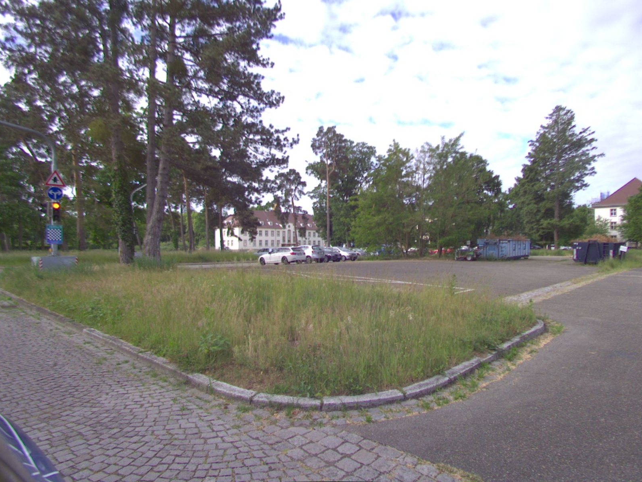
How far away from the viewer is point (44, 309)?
10306mm

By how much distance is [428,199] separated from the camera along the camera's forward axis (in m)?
31.3

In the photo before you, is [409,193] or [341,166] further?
[341,166]

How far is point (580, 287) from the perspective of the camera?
14334 mm

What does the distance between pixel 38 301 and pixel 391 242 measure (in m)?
30.3

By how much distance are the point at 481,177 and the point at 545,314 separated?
77.9ft

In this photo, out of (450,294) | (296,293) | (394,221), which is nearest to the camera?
(450,294)

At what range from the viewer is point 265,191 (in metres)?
24.4

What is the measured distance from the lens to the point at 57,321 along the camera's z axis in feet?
29.5

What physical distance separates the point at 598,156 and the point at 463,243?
205 feet

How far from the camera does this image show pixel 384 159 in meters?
35.8

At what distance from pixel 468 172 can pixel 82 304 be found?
29430 millimetres

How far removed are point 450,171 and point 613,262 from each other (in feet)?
43.8

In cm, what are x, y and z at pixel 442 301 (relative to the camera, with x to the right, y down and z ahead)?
(232, 111, 754)

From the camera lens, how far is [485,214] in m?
31.0

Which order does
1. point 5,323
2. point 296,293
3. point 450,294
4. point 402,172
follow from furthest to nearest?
point 402,172
point 5,323
point 296,293
point 450,294

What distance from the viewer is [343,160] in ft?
239

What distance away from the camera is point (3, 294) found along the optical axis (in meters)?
13.8

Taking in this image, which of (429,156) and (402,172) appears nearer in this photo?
(429,156)

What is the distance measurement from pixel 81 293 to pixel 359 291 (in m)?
6.80

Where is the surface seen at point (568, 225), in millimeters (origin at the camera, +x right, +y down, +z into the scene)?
(48499, -3022, 76647)

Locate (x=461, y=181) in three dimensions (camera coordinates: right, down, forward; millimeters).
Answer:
(11899, -4878, 33469)

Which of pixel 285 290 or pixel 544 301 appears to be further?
pixel 544 301
